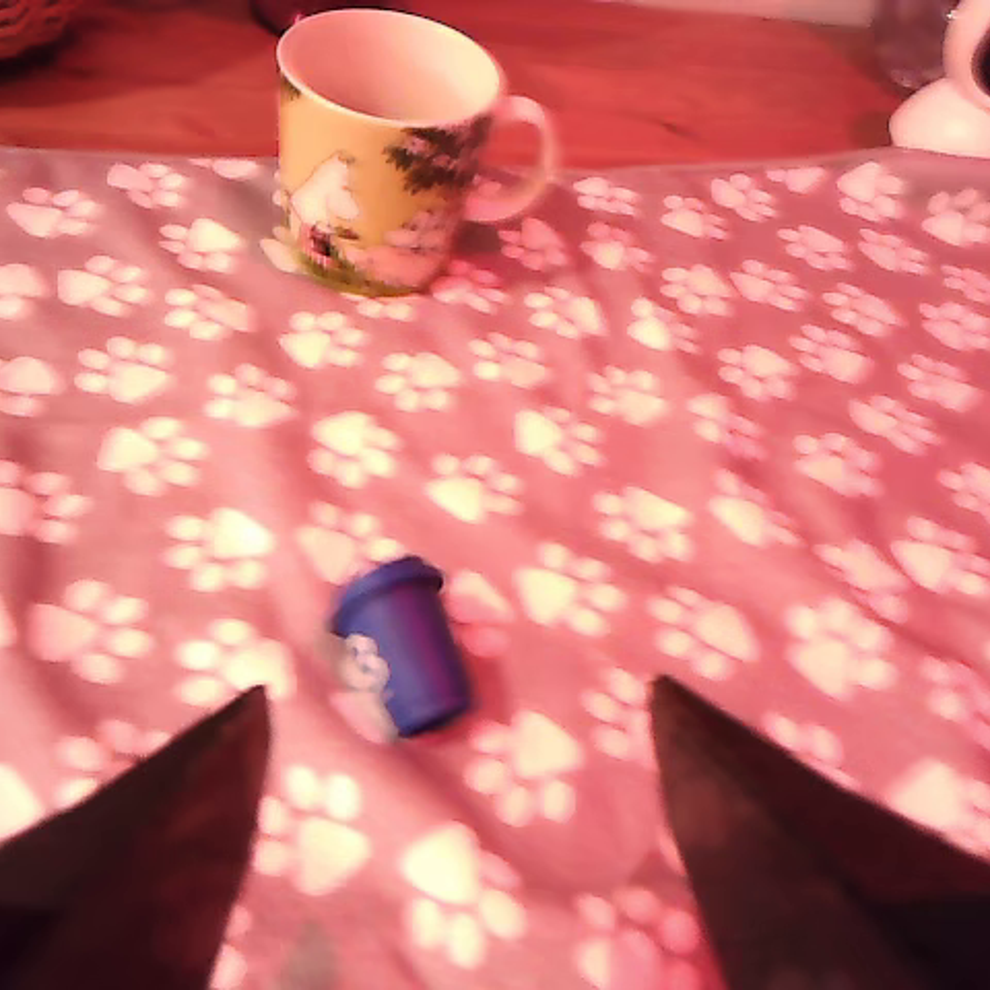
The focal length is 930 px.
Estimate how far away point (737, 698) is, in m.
0.28
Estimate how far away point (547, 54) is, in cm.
54.3
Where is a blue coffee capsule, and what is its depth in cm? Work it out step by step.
Position in the image: (403, 644)
Edge pixels: (375, 566), (420, 733)
Apparent size = sqrt((420 - 375)**2 + (733 - 566)**2) = 173 px
True size ~ 4.7 cm
Depth = focal length * true size / apparent size = 930 * 4.7 / 173 = 25.3 cm
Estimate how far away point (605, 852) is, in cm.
24.8
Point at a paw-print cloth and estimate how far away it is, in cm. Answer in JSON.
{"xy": [782, 516], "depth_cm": 33.2}
